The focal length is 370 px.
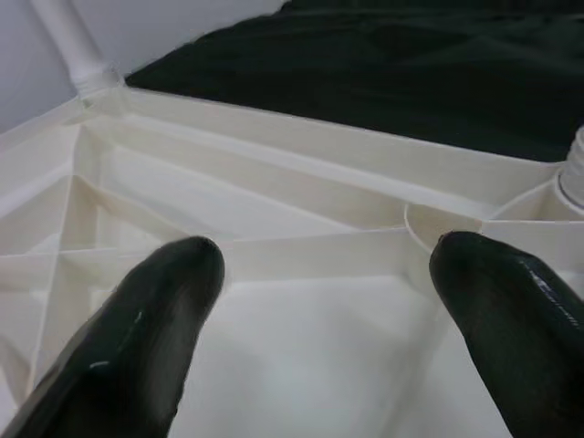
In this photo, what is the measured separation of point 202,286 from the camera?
8.5 cm

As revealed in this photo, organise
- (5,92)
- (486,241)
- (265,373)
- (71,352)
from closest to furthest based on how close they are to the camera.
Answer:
(71,352) → (486,241) → (265,373) → (5,92)

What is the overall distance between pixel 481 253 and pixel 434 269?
1.8 centimetres

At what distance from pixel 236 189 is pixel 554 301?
0.23 meters

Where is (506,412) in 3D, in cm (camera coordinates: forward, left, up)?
(7.2, -4.1, -3.8)

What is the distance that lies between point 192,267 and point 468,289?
6.2cm

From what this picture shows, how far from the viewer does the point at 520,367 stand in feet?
0.23

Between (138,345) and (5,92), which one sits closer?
(138,345)

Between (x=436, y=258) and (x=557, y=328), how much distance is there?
0.121 feet

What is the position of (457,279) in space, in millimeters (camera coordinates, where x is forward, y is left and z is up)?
(88, -38, -15)

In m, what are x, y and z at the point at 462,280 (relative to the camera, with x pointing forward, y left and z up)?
(0.086, -0.039, -0.015)

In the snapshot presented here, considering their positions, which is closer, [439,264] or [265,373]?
[439,264]

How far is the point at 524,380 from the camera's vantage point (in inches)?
2.70

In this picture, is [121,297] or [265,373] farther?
[265,373]

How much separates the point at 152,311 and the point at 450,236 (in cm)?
7.1

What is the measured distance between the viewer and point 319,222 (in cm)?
22.3

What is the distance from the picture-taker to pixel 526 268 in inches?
2.74

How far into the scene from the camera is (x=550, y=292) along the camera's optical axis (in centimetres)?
6.5

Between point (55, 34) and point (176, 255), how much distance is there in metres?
0.47

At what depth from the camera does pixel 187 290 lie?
0.253ft

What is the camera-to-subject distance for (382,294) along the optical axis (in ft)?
0.57

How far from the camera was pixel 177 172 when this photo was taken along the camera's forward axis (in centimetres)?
30.4

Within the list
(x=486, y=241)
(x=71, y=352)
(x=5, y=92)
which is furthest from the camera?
(x=5, y=92)
